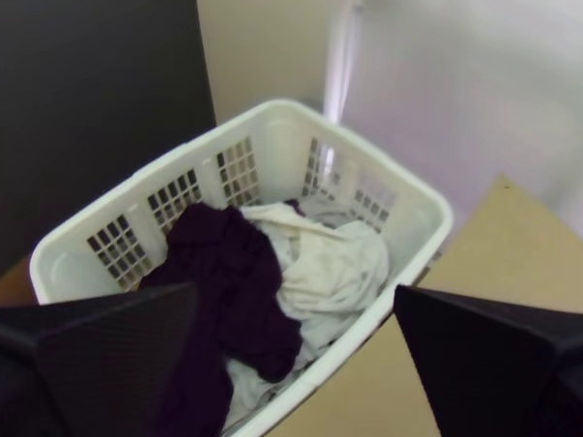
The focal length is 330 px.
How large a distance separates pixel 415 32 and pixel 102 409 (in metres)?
0.651

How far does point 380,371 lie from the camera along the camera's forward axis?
0.325 metres

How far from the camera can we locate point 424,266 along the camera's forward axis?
1.351 ft

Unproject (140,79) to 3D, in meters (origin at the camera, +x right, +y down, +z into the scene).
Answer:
(-0.480, -0.437, 0.917)

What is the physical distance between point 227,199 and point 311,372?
1.386ft

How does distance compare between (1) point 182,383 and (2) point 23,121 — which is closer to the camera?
(1) point 182,383

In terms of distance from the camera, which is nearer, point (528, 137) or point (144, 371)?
point (144, 371)

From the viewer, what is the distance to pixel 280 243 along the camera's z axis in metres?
0.540

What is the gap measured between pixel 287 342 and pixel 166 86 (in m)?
0.931

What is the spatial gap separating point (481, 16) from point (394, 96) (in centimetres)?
26.8

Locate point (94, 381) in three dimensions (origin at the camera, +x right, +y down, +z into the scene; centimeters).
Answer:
(-4.1, 3.4, 5.4)

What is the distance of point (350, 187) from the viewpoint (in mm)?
606

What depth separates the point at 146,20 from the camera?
79.6cm

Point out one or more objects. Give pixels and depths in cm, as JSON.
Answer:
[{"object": "bunched dark-purple garment", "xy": [231, 279], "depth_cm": 49.8}, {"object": "laundry basket", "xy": [280, 158], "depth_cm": 67.2}]

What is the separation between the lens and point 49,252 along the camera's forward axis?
414 millimetres

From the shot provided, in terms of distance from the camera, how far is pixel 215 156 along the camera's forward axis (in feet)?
1.913

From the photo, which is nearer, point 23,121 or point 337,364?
point 337,364

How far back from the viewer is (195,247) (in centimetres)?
55.7
